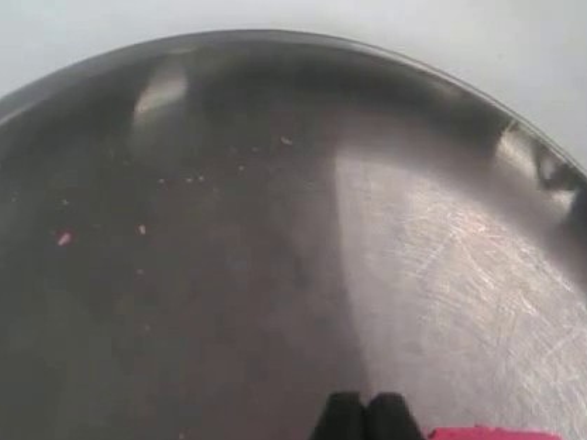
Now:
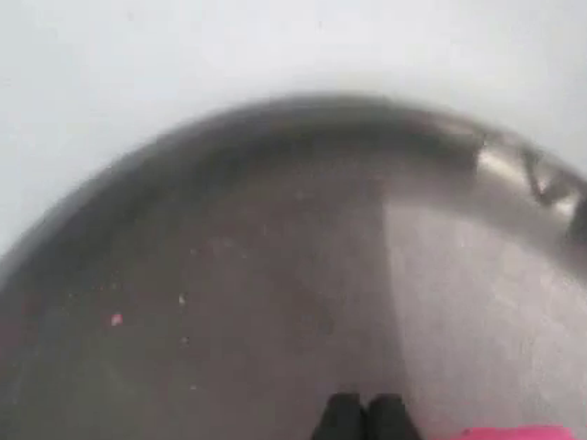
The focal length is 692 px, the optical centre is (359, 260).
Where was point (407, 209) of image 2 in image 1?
[398, 170]
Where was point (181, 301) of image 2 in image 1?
[141, 230]
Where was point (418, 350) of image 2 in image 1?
[397, 323]
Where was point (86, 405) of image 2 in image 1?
[16, 340]
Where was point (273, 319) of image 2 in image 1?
[243, 269]
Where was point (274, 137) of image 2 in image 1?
[265, 64]
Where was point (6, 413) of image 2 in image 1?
out of view
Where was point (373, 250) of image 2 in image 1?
[358, 208]
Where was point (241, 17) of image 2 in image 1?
out of view
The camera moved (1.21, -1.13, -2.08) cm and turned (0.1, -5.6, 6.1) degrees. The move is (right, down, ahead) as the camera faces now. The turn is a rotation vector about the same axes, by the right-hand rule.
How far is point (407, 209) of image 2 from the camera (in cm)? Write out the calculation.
Match in image 1: (398, 170)
Lens distortion: small
Without the rotation = (398, 170) rotated by (-0.1, 5.6, -6.1) degrees = (456, 163)
Shift in x = 456 − 407 = 49 px
Pixels from centre = 456 − 359 = 97 px
Depth = (focal length × move right − pixels from centre × move ahead) / shift = (692 × 1.21 − 97 × (-2.08)) / 49 = (837.32 − (-201.76)) / 49 = 1039.08 / 49 = 21.2 cm
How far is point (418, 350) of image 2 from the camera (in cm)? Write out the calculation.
Match in image 1: (397, 323)
Lens distortion: small
Without the rotation = (397, 323) rotated by (-0.1, 5.6, -6.1) degrees = (472, 317)
Shift in x = 472 − 418 = 54 px
Pixels from centre = 472 − 359 = 113 px
Depth = (focal length × move right − pixels from centre × move ahead) / shift = (692 × 1.21 − 113 × (-2.08)) / 54 = (837.32 − (-235.04)) / 54 = 1072.36 / 54 = 19.9 cm
